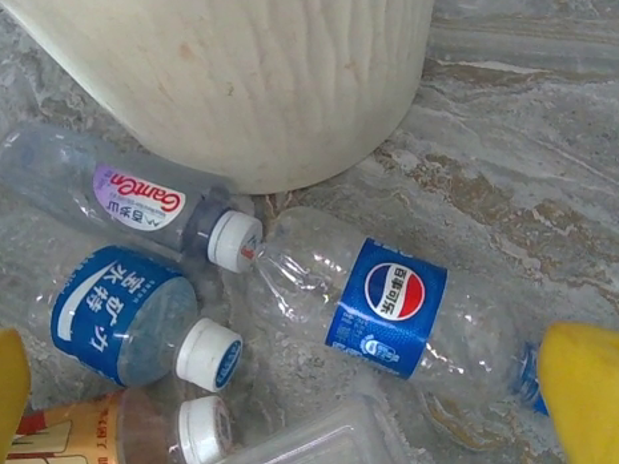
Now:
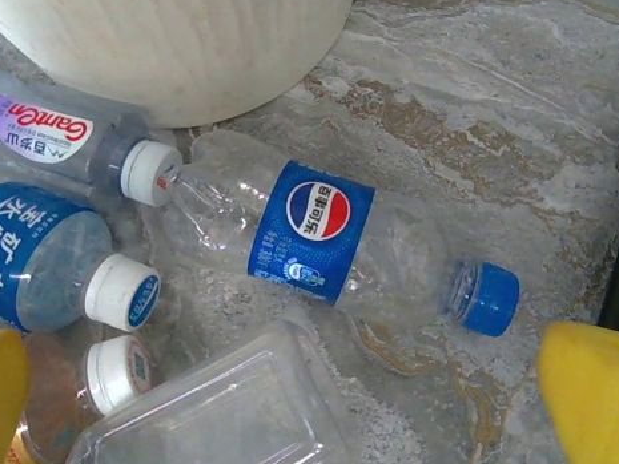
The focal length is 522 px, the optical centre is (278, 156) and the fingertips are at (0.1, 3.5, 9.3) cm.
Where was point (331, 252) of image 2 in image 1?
[406, 332]
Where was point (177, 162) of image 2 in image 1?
[258, 232]
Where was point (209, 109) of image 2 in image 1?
[286, 180]
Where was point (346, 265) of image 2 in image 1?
[421, 345]
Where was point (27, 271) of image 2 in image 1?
[128, 333]
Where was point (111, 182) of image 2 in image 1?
[198, 248]
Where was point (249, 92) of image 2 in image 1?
[324, 165]
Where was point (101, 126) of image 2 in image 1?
[193, 199]
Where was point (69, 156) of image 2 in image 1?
[164, 225]
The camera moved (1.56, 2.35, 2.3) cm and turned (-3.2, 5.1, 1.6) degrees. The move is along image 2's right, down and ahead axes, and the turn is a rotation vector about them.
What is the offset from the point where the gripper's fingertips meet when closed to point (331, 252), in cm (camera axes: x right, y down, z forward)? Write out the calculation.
In image 1: (406, 332)
Lens distortion: small
Without the rotation = (406, 332) rotated by (3.2, -5.1, -1.6) degrees = (360, 294)
Disparity in y = 294 - 252 = 42 px
Pixels from centre = 294 - 156 = 138 px
Depth = (focal length * move down - pixels from centre * move ahead) / disparity = (522 * 2.35 - 138 * 2.3) / 42 = (1226.7 - 317.4) / 42 = 909.3 / 42 = 21.6 cm
Right of the camera = (x - centre x) * depth / focal length = (331 - 278) * 21.6 / 522 = 2.2 cm
Down from the camera = (y - centre y) * depth / focal length = (252 - 156) * 21.6 / 522 = 4.0 cm
Offset = (right, down, depth) - fingertips = (2.2, 4.0, 21.6) - (0.1, 3.5, 9.3) = (2.1, 0.5, 12.3) cm
Between the fingers? no
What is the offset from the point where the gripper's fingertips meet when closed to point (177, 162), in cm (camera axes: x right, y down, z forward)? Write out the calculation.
In image 1: (258, 232)
Lens distortion: small
Without the rotation = (258, 232) rotated by (3.2, -5.1, -1.6) degrees = (213, 204)
Disparity in y = 204 - 162 = 42 px
Pixels from centre = 204 - 156 = 48 px
Depth = (focal length * move down - pixels from centre * move ahead) / disparity = (522 * 2.35 - 48 * 2.3) / 42 = (1226.7 - 110.4) / 42 = 1116.3 / 42 = 26.6 cm
Right of the camera = (x - centre x) * depth / focal length = (177 - 278) * 26.6 / 522 = -5.1 cm
Down from the camera = (y - centre y) * depth / focal length = (162 - 156) * 26.6 / 522 = 0.3 cm
Offset = (right, down, depth) - fingertips = (-5.1, 0.3, 26.6) - (0.1, 3.5, 9.3) = (-5.2, -3.2, 17.3) cm
Between the fingers? no
